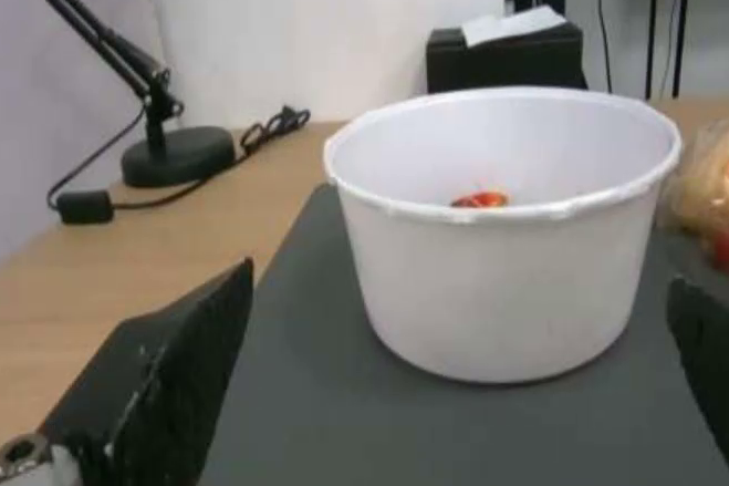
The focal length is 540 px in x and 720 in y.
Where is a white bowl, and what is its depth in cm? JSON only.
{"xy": [518, 290], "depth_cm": 27.8}
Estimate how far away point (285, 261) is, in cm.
46.9
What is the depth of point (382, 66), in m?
0.83
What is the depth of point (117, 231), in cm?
56.8
